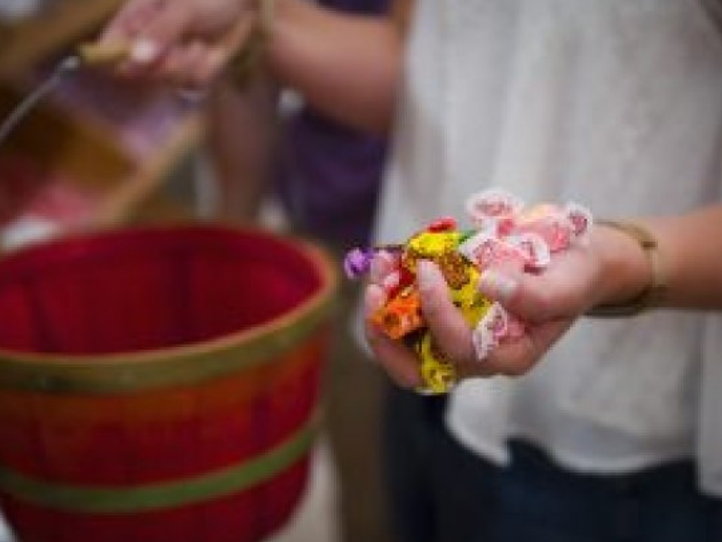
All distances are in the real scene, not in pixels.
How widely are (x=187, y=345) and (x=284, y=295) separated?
0.14 metres

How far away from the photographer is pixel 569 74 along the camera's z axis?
2.35 ft

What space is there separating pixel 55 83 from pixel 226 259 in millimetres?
242

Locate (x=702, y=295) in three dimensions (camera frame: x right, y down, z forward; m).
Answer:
(0.22, 0.02, 0.63)

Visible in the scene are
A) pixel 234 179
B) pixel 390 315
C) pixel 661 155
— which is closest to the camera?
pixel 390 315

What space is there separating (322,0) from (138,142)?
70cm

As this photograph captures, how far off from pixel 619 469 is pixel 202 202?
152 cm

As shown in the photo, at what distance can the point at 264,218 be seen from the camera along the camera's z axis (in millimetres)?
1768

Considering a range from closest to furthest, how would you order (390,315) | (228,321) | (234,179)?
(390,315), (228,321), (234,179)

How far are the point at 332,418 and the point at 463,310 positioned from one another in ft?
3.83

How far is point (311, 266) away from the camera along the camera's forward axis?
875 mm

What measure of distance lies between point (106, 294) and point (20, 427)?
0.78 feet

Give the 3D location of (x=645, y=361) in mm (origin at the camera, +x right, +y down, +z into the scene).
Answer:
(219, 69, 760)

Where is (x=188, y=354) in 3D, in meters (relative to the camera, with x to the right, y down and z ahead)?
(-0.12, 0.06, 0.70)

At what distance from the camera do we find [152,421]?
71 centimetres

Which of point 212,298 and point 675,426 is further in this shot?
point 212,298

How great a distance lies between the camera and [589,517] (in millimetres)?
817

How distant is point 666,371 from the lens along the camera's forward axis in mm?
758

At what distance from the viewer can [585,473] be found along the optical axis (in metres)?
0.80

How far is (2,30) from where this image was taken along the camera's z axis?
122 centimetres

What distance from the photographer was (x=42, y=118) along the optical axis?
1618mm

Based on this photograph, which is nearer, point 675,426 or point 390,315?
point 390,315
